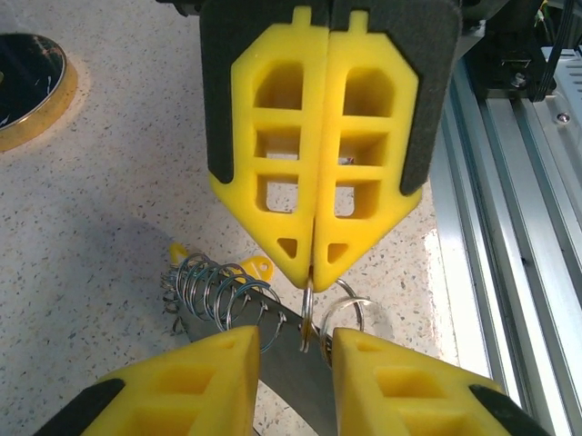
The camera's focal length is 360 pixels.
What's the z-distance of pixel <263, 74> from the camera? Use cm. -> About 7.4 cm from the camera.
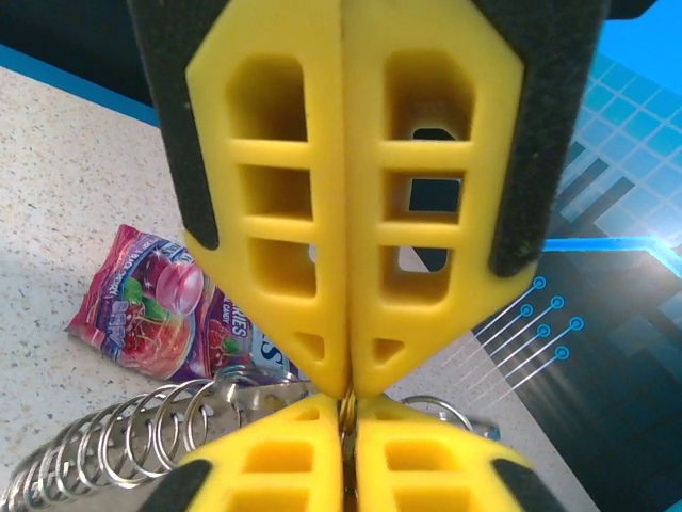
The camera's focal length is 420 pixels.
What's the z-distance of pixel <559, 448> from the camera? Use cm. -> About 53.2 cm from the camera.
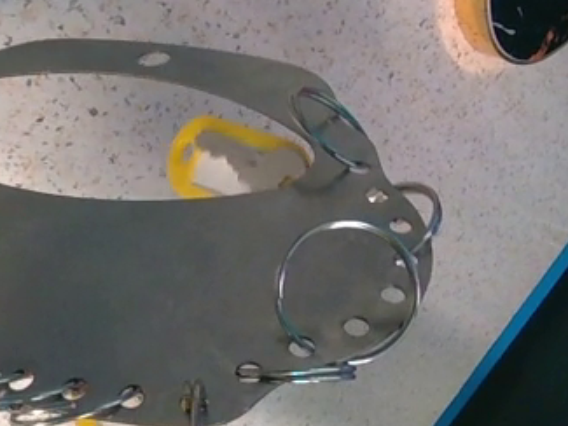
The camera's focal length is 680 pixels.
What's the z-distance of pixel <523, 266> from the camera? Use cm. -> About 64.8 cm from the camera.
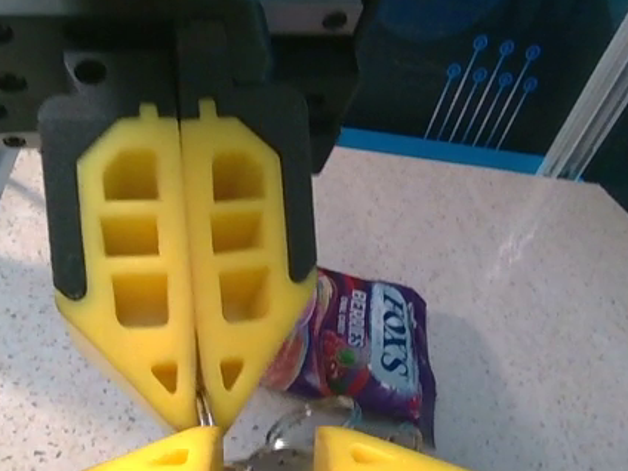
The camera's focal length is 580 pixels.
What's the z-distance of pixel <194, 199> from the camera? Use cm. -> About 11.0 cm from the camera.
